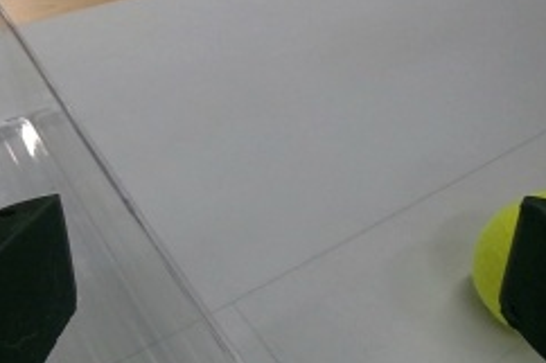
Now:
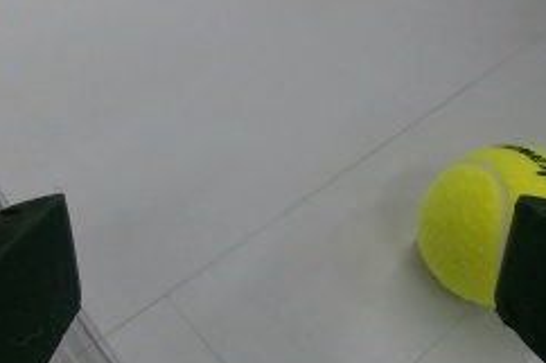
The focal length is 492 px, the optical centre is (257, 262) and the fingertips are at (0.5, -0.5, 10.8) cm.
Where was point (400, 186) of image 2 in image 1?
[455, 227]
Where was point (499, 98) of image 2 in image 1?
out of view
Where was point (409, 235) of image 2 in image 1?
[463, 271]
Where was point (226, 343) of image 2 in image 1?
[287, 351]
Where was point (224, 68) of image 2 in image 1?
[298, 111]
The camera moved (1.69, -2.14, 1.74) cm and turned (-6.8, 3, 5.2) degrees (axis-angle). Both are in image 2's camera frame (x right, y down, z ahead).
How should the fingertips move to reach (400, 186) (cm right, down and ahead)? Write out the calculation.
Same point in image 1: (455, 227)
Lens distortion: small
With the camera's turn undone = (455, 227) rotated by (6.8, -3, -5.2) degrees = (422, 152)
Shift in y = 152 − 186 = -34 px
Pixels from centre = 152 − 262 = -110 px
Depth = (focal length × move down − pixels from centre × move ahead) ÷ shift = (492 × (-2.14) − (-110) × 1.74) ÷ (-34) = (-1052.88 − (-191.4)) ÷ (-34) = -861.48 ÷ (-34) = 25.3 cm
Right of the camera = (x − centre x) × depth ÷ focal length = (400 − 257) × 25.3 ÷ 492 = 7.4 cm
Down from the camera = (y − centre y) × depth ÷ focal length = (186 − 262) × 25.3 ÷ 492 = -3.9 cm
From the fingertips = (right, down, depth) − fingertips = (7.4, -3.9, 25.3) − (0.5, -0.5, 10.8) = (6.9, -3.4, 14.5) cm
Is that point where the fingertips would close? no
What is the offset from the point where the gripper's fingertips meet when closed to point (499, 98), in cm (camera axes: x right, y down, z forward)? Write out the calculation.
Same point in image 1: out of view, so can't triangulate
Estimated depth ≈ 30.0 cm
Right of the camera ≈ 14.9 cm
Down from the camera ≈ -10.1 cm
From the fingertips = (right, down, depth) − fingertips = (14.9, -10.1, 30.0) − (0.5, -0.5, 10.8) = (14.4, -9.6, 19.2) cm
Is that point where the fingertips would close? no
